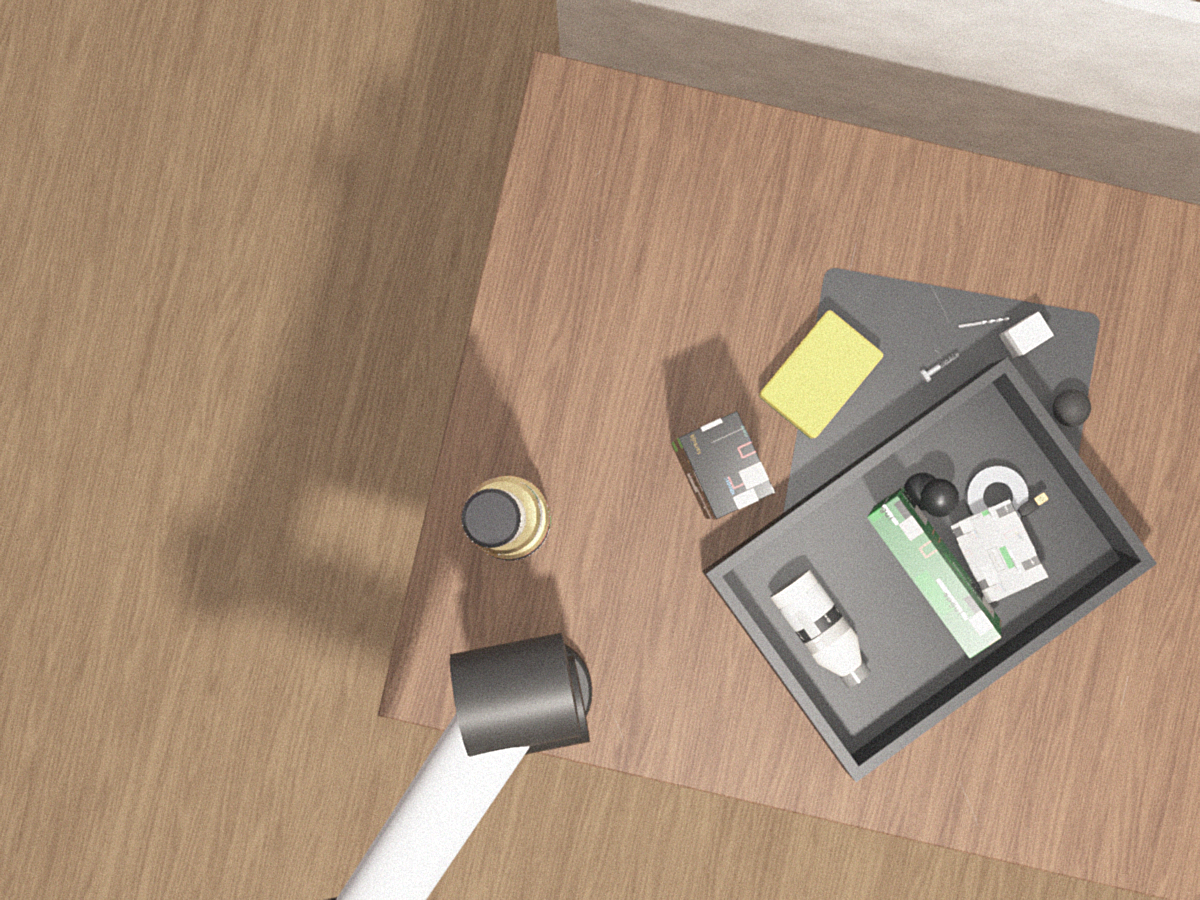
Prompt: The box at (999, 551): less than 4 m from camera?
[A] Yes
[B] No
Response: [A] Yes

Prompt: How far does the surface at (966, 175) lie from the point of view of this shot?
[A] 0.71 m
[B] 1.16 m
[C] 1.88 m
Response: [C] 1.88 m

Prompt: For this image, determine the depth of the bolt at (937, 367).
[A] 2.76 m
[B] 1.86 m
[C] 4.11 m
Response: [B] 1.86 m

